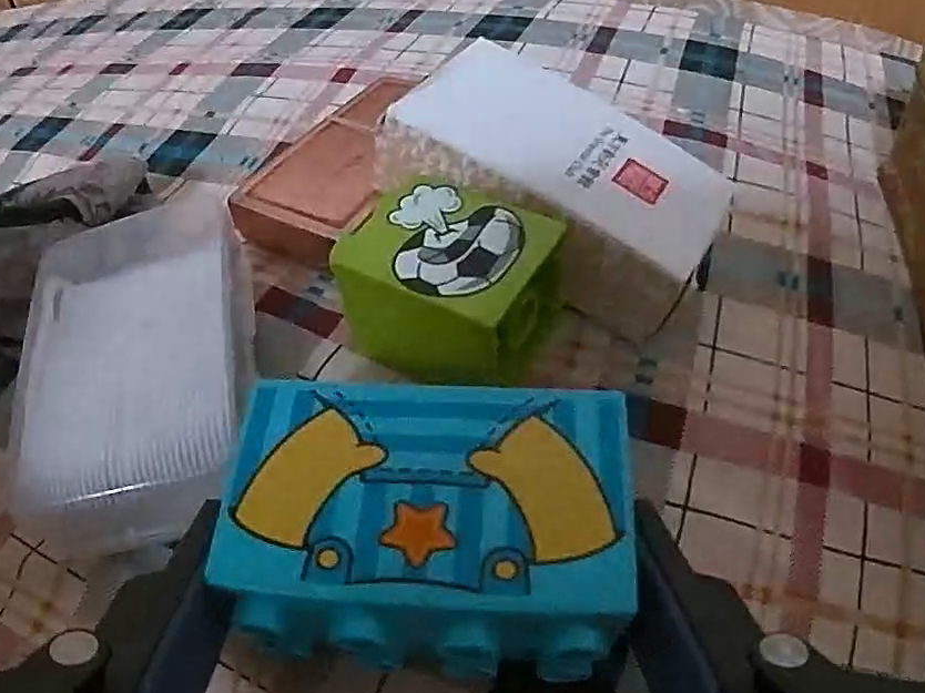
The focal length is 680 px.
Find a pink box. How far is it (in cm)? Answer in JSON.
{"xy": [317, 194], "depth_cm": 17.2}
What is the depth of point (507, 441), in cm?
10.4
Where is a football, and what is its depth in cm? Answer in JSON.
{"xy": [450, 272], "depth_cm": 13.0}
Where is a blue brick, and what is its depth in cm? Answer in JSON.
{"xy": [428, 516], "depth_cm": 9.7}
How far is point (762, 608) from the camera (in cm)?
11.0
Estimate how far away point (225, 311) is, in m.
0.140
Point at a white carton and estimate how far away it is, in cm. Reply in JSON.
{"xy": [561, 183], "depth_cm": 14.1}
